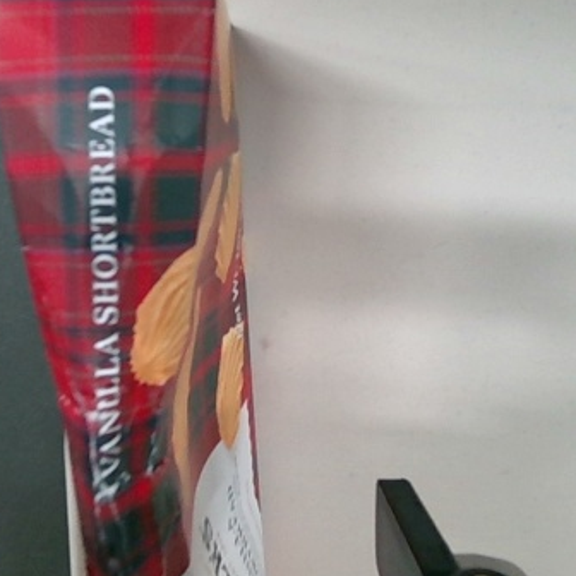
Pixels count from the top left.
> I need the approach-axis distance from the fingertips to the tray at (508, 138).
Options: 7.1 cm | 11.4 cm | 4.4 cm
7.1 cm
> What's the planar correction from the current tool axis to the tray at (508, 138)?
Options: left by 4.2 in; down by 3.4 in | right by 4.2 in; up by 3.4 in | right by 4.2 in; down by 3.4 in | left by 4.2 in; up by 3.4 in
right by 4.2 in; up by 3.4 in
